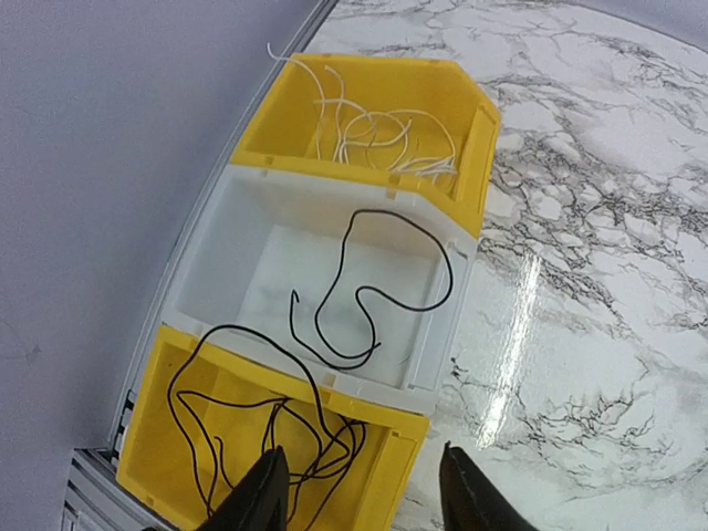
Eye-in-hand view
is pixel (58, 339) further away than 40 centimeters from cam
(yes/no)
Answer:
No.
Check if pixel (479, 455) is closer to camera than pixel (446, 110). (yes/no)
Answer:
Yes.
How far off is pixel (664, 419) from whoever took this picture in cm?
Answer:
About 21 centimeters.
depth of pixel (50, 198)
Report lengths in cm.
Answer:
About 23 centimeters.
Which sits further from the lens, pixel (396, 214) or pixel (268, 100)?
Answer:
Pixel (268, 100).
